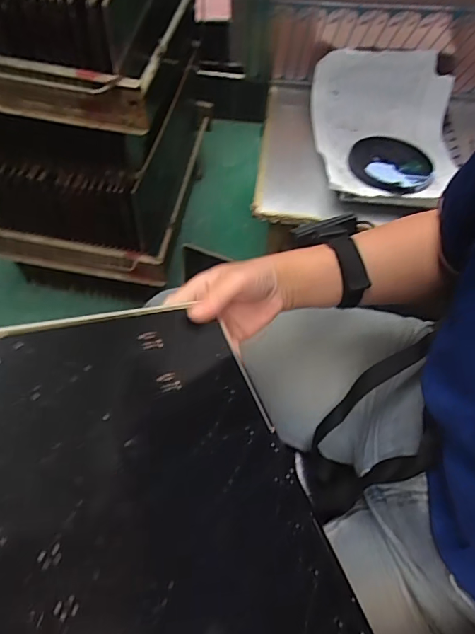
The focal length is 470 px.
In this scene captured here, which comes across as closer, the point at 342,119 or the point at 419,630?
the point at 419,630

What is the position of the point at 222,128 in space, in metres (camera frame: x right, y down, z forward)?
(-0.047, -0.586, 1.446)

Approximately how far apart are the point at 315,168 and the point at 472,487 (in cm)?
53.7

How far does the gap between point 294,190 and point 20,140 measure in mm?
472

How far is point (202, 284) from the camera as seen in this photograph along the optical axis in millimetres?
419

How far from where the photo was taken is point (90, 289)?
1151 millimetres

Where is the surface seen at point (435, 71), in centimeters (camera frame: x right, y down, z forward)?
(29.2, -36.2, 68.5)

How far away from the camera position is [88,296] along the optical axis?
3.858 ft

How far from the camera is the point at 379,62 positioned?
2.206ft

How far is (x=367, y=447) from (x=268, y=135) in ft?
1.644

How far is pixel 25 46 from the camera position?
2.045ft

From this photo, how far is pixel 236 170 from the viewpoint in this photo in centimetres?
140.4

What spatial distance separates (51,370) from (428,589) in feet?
1.333

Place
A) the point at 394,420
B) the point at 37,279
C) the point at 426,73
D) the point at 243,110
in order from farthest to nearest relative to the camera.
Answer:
1. the point at 243,110
2. the point at 37,279
3. the point at 426,73
4. the point at 394,420

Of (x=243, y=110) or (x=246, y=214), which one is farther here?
(x=243, y=110)

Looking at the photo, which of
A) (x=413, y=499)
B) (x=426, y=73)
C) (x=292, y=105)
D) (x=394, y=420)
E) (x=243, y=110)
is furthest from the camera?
(x=243, y=110)

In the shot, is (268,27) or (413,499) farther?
(268,27)

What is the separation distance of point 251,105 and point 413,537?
1.349 meters

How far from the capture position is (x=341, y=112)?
28.12 inches

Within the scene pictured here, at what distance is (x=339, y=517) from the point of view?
544 millimetres

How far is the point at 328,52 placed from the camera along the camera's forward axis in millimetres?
673

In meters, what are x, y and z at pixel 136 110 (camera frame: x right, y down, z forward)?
(-0.149, -0.305, 0.686)

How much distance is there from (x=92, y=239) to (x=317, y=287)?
0.643 m
